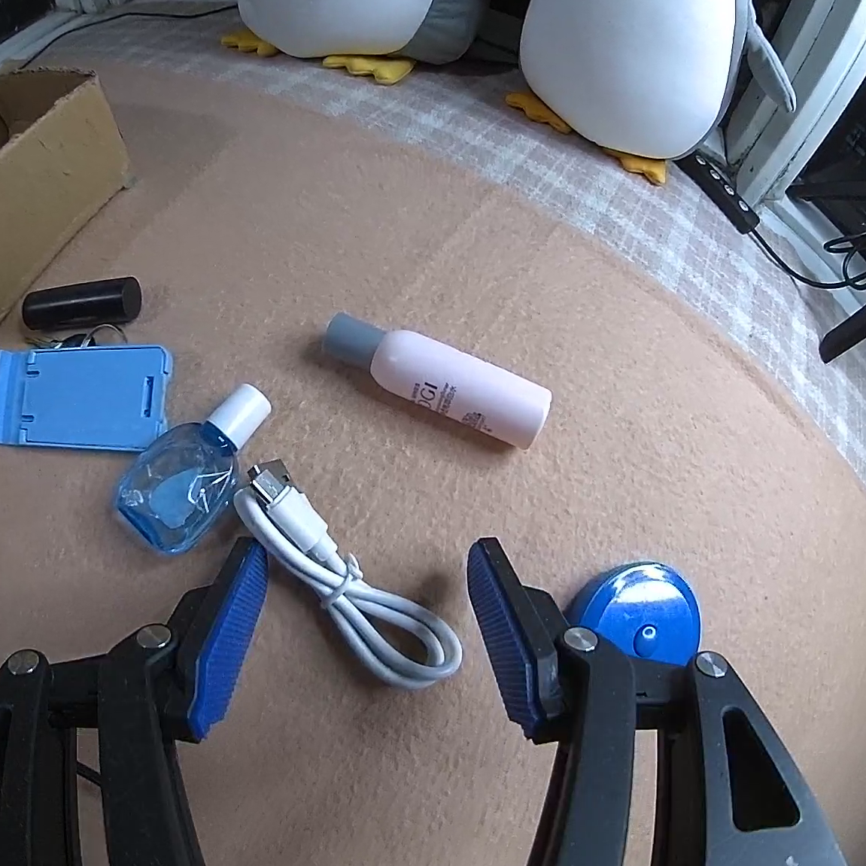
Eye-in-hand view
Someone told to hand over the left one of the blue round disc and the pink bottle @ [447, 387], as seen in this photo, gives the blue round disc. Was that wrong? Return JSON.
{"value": "yes"}
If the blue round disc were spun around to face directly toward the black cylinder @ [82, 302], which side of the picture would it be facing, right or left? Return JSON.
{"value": "left"}
